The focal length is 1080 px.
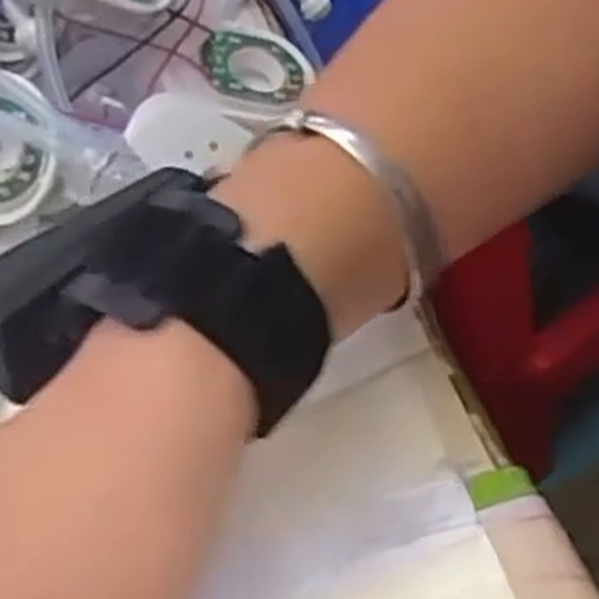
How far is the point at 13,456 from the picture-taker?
231 millimetres

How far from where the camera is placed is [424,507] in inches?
11.64

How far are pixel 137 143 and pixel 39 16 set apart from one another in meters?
0.082

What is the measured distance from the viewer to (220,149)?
35.8 cm

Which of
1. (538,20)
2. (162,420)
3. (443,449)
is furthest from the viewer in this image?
(443,449)

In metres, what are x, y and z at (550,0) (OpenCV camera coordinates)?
(0.066, -0.079, 0.275)

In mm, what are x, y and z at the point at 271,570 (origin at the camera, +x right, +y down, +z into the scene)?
(-6, 70, 291)

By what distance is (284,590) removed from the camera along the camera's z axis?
11.34 inches

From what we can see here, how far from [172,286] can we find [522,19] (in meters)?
0.121

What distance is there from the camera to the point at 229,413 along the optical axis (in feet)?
0.760

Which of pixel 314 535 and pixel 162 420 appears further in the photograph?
pixel 314 535

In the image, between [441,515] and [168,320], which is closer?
[168,320]

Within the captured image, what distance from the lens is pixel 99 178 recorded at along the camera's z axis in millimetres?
329

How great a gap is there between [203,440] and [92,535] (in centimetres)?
2.8

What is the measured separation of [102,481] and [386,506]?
99 mm

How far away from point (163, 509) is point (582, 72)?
0.151m

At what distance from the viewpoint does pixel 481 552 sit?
284 millimetres

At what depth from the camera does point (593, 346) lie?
42.60 inches

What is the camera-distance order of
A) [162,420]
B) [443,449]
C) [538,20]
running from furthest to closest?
[443,449] → [538,20] → [162,420]

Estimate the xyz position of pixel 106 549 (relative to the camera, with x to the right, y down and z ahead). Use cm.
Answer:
(-3.6, 4.8, 22.0)

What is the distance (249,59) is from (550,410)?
77.3cm

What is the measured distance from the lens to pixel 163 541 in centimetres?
22.4

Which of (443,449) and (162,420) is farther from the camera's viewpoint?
(443,449)
